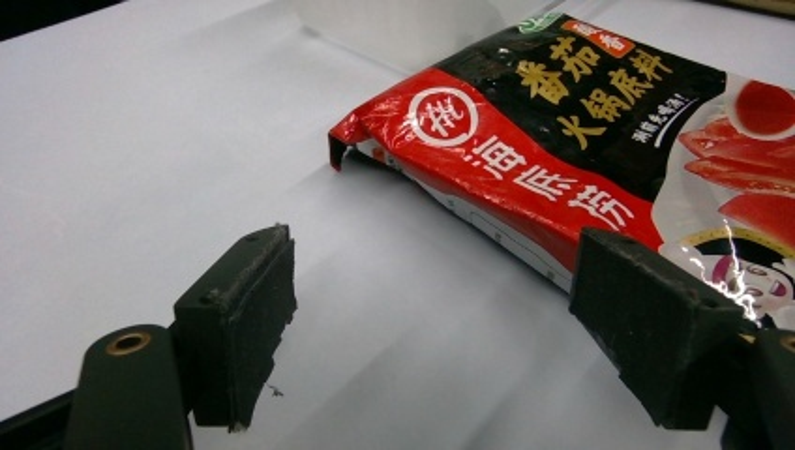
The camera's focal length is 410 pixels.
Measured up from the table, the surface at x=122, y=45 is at zero centimetres.
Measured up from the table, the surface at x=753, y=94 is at three centimetres.
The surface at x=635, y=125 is two centimetres above the table.
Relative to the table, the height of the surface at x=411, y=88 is four centimetres.
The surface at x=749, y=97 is three centimetres above the table.
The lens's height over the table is twelve centimetres.
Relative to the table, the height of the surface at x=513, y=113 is three centimetres.
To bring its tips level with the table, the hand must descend three centimetres.
